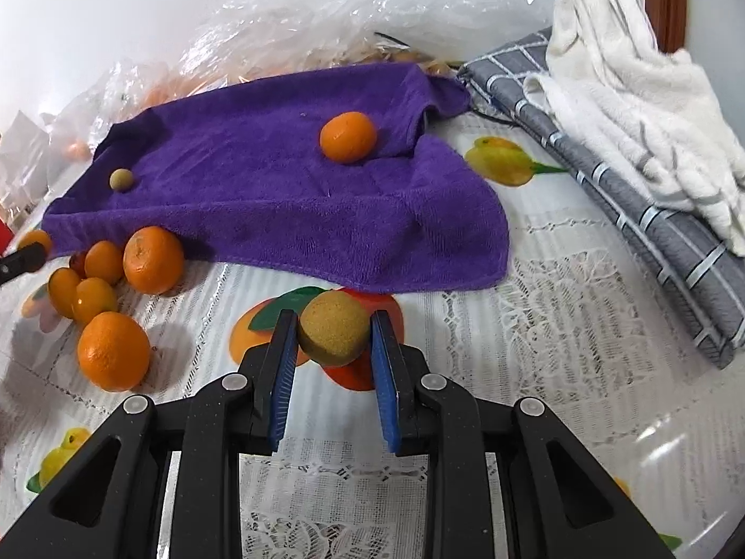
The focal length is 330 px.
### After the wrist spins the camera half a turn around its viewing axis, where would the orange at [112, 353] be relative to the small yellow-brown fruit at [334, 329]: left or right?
Right

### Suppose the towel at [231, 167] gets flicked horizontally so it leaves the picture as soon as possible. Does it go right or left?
Left

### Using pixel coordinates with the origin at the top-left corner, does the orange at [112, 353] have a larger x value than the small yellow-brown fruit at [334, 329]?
No

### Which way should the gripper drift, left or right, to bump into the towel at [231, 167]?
Left

